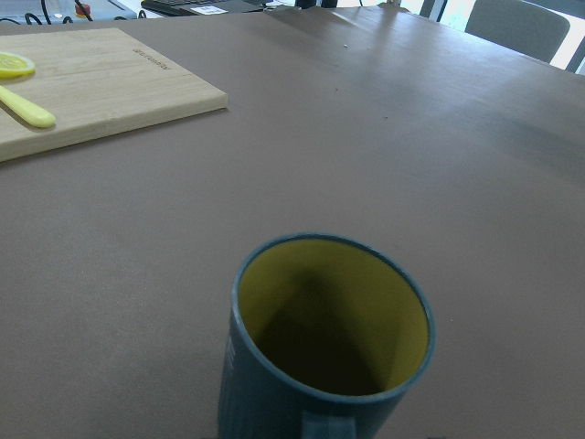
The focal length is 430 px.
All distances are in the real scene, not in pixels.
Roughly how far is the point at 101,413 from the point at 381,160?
37.4 cm

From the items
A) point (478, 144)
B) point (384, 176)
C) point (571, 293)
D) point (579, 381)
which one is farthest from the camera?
point (478, 144)

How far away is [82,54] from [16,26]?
0.145 meters

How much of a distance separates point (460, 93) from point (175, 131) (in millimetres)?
525

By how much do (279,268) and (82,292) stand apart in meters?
0.143

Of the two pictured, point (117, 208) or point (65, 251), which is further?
point (117, 208)

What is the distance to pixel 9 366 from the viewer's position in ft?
0.717

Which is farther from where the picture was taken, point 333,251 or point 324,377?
point 324,377

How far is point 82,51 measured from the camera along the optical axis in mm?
509

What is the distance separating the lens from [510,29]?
6.401ft

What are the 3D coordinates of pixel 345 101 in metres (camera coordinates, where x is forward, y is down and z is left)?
(0.601, -0.170, -0.074)

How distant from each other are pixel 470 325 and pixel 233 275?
17.4 cm

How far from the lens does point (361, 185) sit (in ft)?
1.419

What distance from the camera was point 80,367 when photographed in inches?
8.90

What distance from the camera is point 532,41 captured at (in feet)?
6.347

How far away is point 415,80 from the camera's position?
0.744m

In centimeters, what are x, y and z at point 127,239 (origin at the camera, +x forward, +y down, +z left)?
(30.7, 1.2, 11.9)

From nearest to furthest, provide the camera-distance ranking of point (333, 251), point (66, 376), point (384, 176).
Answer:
point (333, 251)
point (66, 376)
point (384, 176)

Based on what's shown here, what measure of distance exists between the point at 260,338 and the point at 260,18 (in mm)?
799

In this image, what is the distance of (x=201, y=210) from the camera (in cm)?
34.8

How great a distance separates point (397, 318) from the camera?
0.192 metres

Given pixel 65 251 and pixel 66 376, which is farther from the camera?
pixel 65 251

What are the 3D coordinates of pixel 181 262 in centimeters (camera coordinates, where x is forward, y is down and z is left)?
(30.0, 2.8, 7.9)
